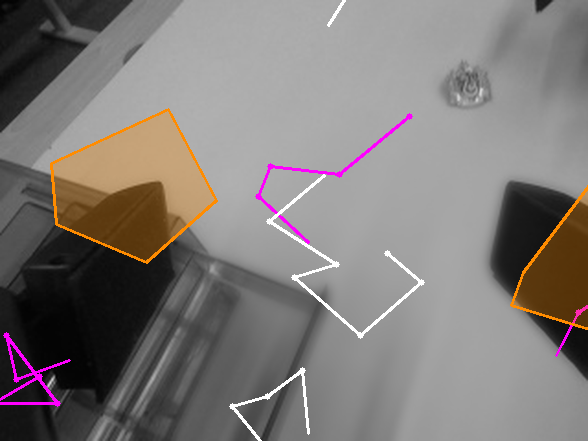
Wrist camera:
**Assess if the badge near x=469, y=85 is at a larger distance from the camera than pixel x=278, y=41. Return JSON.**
{"value": false}

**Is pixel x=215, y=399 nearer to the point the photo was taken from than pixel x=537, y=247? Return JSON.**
{"value": false}

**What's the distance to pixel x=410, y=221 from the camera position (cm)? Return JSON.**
{"value_cm": 27.7}

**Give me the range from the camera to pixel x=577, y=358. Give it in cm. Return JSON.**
{"value_cm": 7.4}

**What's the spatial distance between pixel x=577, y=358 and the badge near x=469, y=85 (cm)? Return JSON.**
{"value_cm": 28.9}

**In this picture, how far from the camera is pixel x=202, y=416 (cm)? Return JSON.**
{"value_cm": 23.7}

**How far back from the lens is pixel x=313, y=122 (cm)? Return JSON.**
{"value_cm": 33.8}

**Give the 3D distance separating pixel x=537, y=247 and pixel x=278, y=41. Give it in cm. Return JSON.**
{"value_cm": 37.3}

